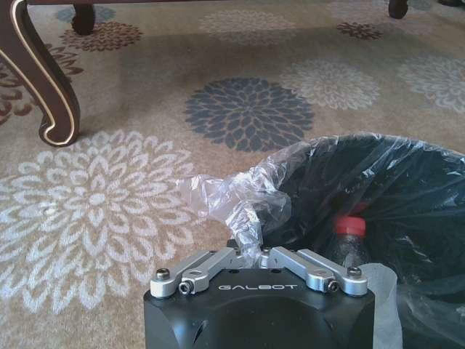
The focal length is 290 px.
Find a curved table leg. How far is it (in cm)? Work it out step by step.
Location: (83, 25)
Edges: (73, 19), (94, 19)
Apparent span = 94 - 73 = 21 px
Physical span: about 7.8 cm
Distance = focal length * physical span / apparent span = 290 * 7.8 / 21 = 107.7 cm
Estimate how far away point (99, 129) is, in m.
0.741
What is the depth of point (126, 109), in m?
0.805
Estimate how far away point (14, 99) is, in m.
0.805
